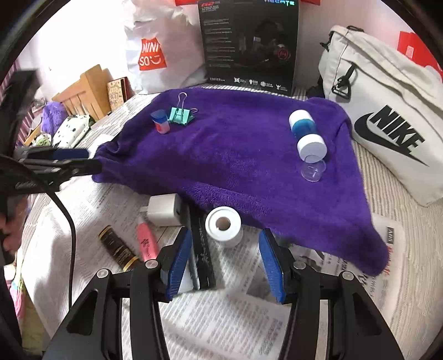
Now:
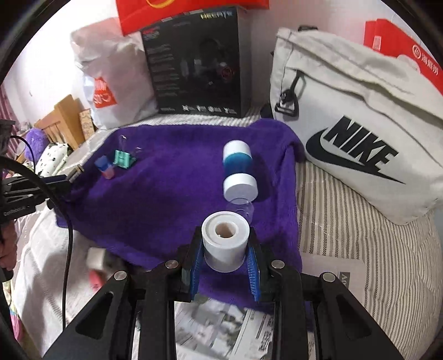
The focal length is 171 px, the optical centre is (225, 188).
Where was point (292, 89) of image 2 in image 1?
[348, 77]
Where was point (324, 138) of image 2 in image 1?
[370, 120]
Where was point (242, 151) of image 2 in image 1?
[310, 118]
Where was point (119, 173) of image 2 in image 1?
[175, 128]
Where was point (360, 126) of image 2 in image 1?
[398, 115]
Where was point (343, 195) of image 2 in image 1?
[381, 170]
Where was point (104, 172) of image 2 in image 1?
[160, 125]
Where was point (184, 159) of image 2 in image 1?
[248, 121]
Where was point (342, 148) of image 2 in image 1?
[383, 130]
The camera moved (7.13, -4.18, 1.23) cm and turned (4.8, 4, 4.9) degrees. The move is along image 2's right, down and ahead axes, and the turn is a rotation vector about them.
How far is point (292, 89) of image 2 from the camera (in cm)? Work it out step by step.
Match in image 1: (348, 77)
Lens distortion: too large to triangulate
Estimated depth ≈ 18.3 cm
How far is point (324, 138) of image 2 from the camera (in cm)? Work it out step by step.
Match in image 1: (370, 120)
Lens distortion: too large to triangulate
Estimated depth ≈ 18.3 cm
